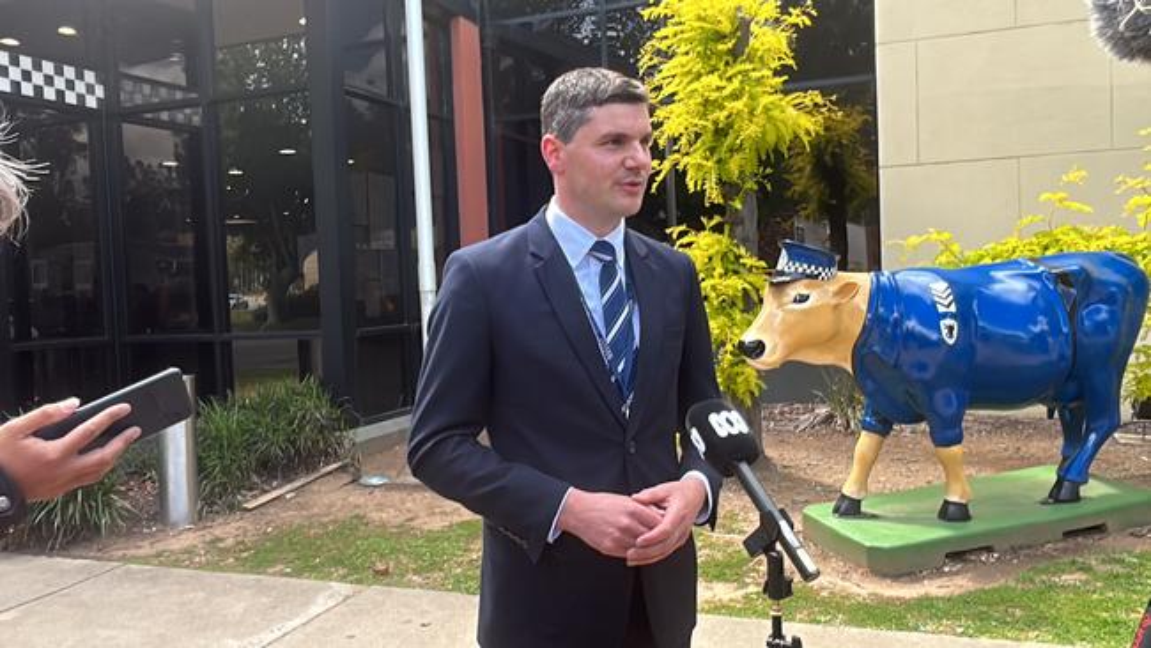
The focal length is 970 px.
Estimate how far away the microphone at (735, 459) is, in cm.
197.6
